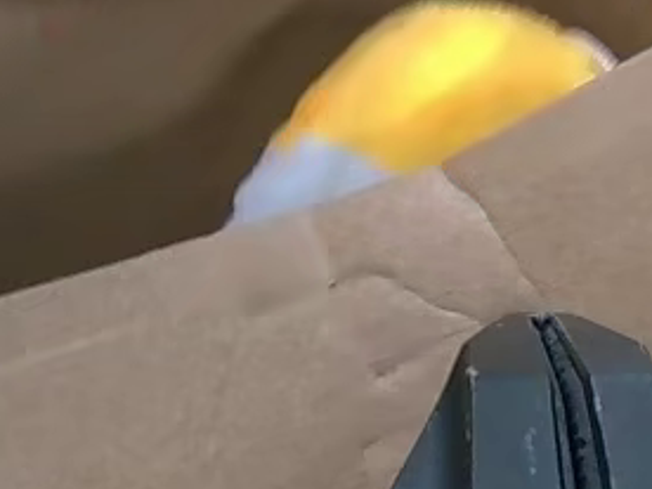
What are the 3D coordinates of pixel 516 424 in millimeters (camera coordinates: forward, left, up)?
(72, -15, -14)

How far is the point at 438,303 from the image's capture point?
0.108m

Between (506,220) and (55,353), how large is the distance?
0.053 m

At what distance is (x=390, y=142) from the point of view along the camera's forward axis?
0.408ft

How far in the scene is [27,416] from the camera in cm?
10.2

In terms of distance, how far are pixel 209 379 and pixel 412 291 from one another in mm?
24

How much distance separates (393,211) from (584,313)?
0.087 ft

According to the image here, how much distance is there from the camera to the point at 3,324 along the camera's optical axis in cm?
10.8

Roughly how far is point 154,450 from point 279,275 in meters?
0.023

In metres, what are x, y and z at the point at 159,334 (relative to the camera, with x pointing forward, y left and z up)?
(0.104, 0.017, -0.010)

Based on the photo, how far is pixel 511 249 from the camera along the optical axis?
11.3 cm

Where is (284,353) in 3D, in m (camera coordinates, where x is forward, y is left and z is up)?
(0.103, 0.004, -0.012)

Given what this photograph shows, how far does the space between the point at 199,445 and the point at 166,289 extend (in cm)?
1.7

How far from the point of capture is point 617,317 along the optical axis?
0.110m

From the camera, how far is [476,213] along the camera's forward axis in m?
0.114

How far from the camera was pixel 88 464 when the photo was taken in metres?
0.101

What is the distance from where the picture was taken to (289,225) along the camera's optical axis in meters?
0.108
